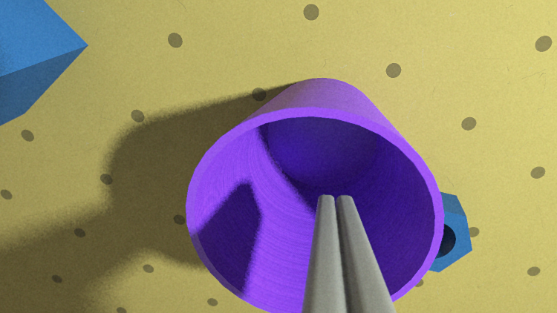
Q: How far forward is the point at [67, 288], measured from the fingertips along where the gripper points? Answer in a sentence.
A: For the fingertips to be even with the point at [67, 288], the arm must advance 9.5 cm.
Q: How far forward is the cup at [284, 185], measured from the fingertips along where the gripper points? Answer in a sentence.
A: For the fingertips to be even with the cup at [284, 185], the arm must advance 7.2 cm.
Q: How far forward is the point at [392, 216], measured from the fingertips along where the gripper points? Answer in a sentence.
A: For the fingertips to be even with the point at [392, 216], the arm must advance 3.2 cm.
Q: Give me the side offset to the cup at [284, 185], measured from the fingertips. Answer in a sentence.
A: To be in line with the cup at [284, 185], the fingertips should slide 2.2 cm left.
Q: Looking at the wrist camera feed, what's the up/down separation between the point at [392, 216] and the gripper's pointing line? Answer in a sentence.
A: In end-effector coordinates, the vertical delta from the gripper's pointing axis to the point at [392, 216] is 2.2 cm down.
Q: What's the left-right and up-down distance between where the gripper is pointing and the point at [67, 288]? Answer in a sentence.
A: Along its own axes, the gripper should go toward the point at [67, 288] by 17.5 cm left and 12.7 cm down.
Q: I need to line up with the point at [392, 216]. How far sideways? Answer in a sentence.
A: The lateral offset of the point at [392, 216] from the gripper fingertips is 2.7 cm right.
